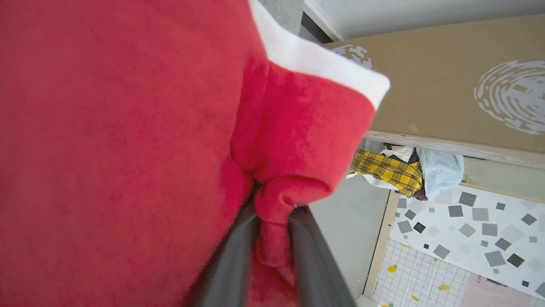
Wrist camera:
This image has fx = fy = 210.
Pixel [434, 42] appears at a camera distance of 0.392 metres.
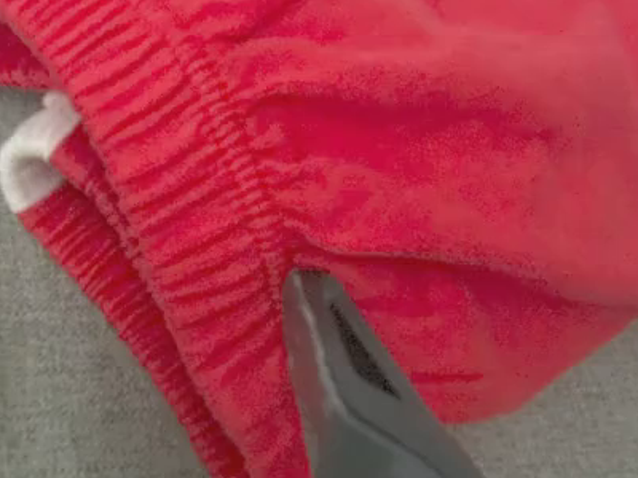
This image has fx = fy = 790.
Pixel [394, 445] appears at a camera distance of 0.077 metres.
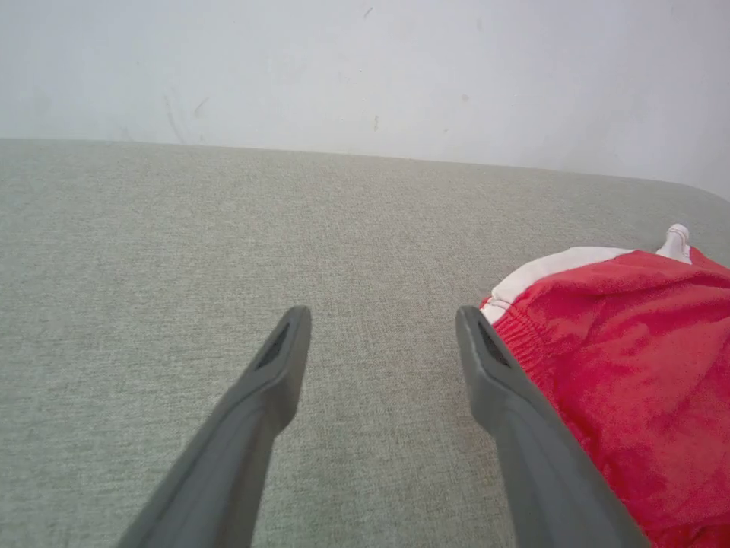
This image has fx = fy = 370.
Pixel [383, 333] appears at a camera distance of 0.188 metres.
